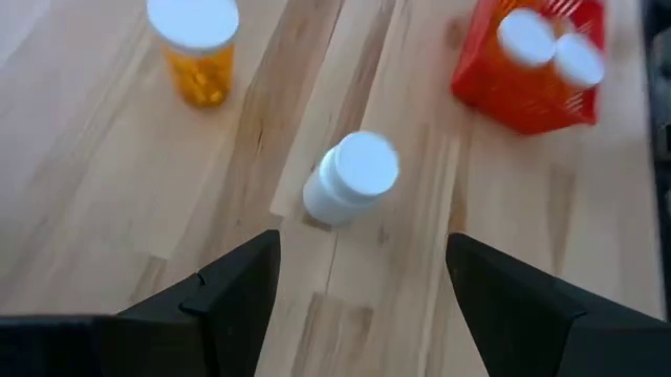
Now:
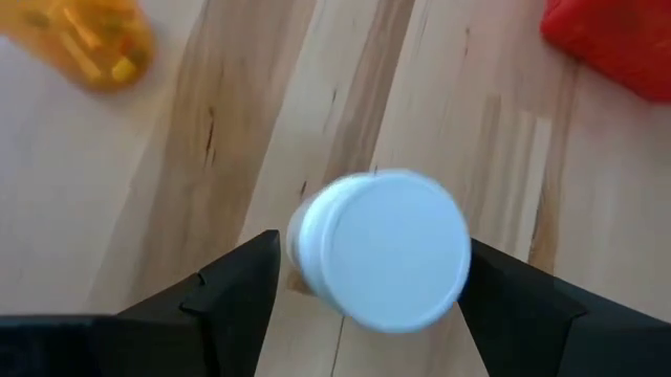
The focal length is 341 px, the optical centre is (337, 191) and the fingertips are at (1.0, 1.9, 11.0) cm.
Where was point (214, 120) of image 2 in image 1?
[262, 127]
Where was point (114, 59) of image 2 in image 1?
[212, 91]
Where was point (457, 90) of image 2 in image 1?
[402, 119]
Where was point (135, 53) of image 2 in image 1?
[223, 88]
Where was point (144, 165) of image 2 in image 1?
[222, 150]
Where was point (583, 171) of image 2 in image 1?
[481, 172]
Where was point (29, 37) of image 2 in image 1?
[174, 78]
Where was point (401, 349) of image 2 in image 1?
[369, 271]
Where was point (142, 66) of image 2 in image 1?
[225, 95]
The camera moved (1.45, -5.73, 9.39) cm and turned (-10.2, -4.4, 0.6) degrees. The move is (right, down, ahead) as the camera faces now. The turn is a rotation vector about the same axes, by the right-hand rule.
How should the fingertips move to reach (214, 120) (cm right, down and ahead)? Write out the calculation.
Same point in image 1: (262, 127)
Lens distortion: small
Corrected for the turn = (262, 127) rotated by (10.2, 4.4, -0.6) degrees = (285, 63)
Disparity in x = 285 − 214 = 71 px
Pixels from centre = 285 − 337 = -52 px
Depth = (focal length × move right − pixels from centre × move ahead) ÷ disparity = (341 × 1.45 − (-52) × 9.39) ÷ 71 = (494.45 − (-488.28)) ÷ 71 = 982.73 ÷ 71 = 13.8 cm
Right of the camera = (x − centre x) × depth ÷ focal length = (214 − 337) × 13.8 ÷ 341 = -5.0 cm
Down from the camera = (y − centre y) × depth ÷ focal length = (120 − 191) × 13.8 ÷ 341 = -2.9 cm
From the fingertips = (right, down, depth) − fingertips = (-5.0, -2.9, 13.8) − (1.0, 1.9, 11.0) = (-6.0, -4.8, 2.8) cm
If I closed now, would that point be between the fingertips? no
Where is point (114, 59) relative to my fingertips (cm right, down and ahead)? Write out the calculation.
Same point in image 1: (212, 91)
Lens distortion: small
Corrected for the turn = (212, 91) rotated by (10.2, 4.4, -0.6) degrees = (232, 26)
Disparity in x = 232 − 114 = 118 px
Pixels from centre = 232 − 337 = -105 px
Depth = (focal length × move right − pixels from centre × move ahead) ÷ disparity = (341 × 1.45 − (-105) × 9.39) ÷ 118 = (494.45 − (-985.95)) ÷ 118 = 1480.4 ÷ 118 = 12.5 cm
Right of the camera = (x − centre x) × depth ÷ focal length = (114 − 337) × 12.5 ÷ 341 = -8.2 cm
Down from the camera = (y − centre y) × depth ÷ focal length = (59 − 191) × 12.5 ÷ 341 = -4.8 cm
From the fingertips = (right, down, depth) − fingertips = (-8.2, -4.8, 12.5) − (1.0, 1.9, 11.0) = (-9.2, -6.7, 1.5) cm
If I closed now, would that point be between the fingertips? no
